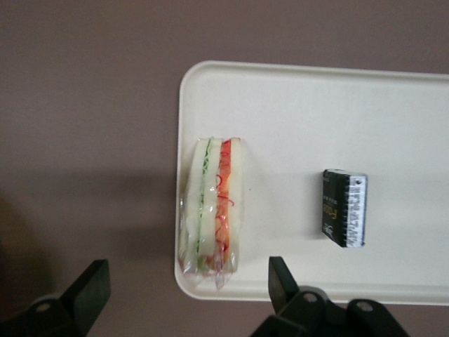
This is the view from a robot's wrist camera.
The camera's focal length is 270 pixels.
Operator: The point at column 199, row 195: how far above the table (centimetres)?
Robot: 5.8 centimetres.
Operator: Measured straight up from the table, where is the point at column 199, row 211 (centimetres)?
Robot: 6.6 centimetres.
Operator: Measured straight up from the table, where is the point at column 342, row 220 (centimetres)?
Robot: 4.9 centimetres.
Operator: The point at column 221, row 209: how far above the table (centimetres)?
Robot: 6.7 centimetres.
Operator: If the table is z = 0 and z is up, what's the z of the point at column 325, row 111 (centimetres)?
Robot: 0.0 centimetres.
